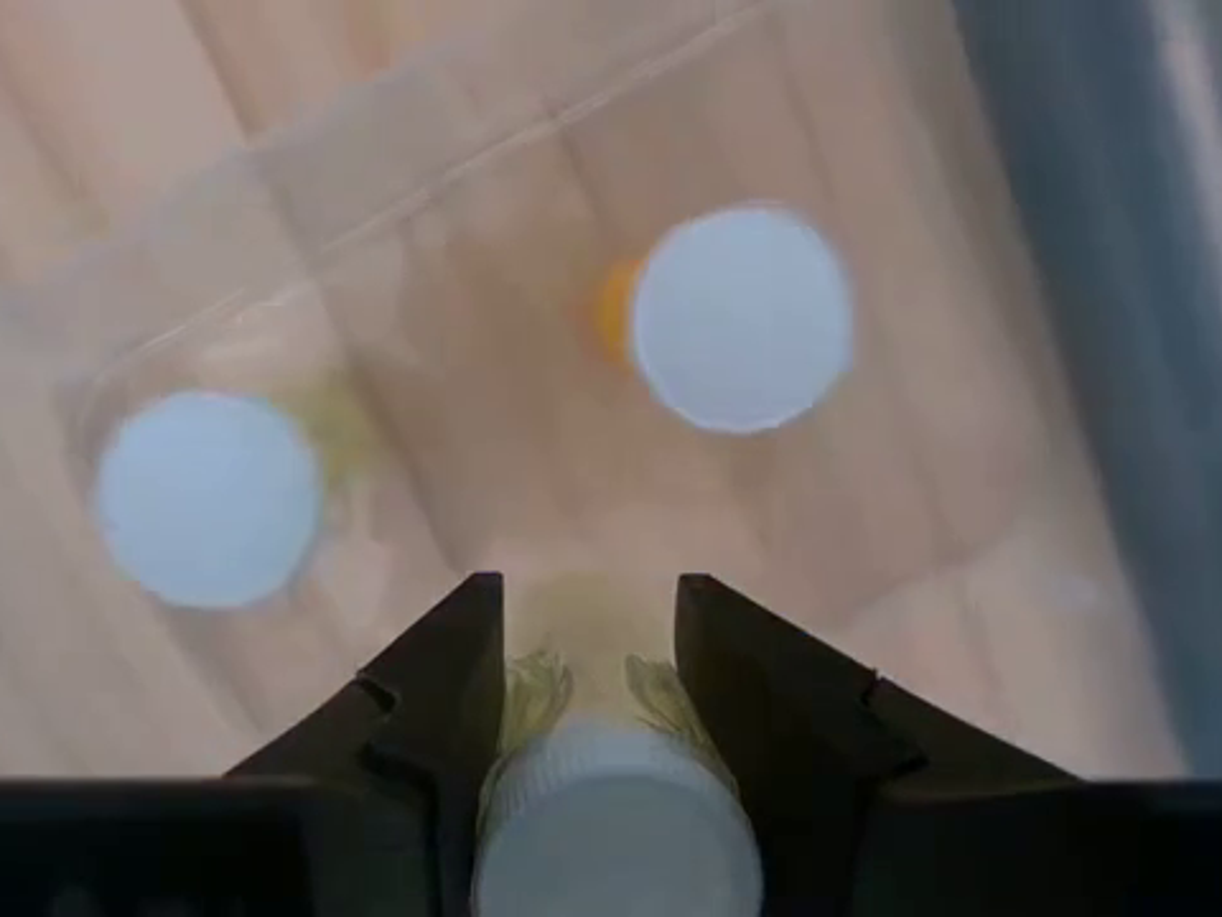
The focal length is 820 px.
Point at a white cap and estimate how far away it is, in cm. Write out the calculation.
Pixel: (739, 340)
Opposite edges: (742, 207), (742, 431)
Span in pixels = 431 - 207 = 224 px
Physical span: about 2.4 cm
Depth = focal length * physical span / span in pixels = 820 * 2.4 / 224 = 8.8 cm
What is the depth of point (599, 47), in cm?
14.4
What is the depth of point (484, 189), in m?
0.15
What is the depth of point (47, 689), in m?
0.16
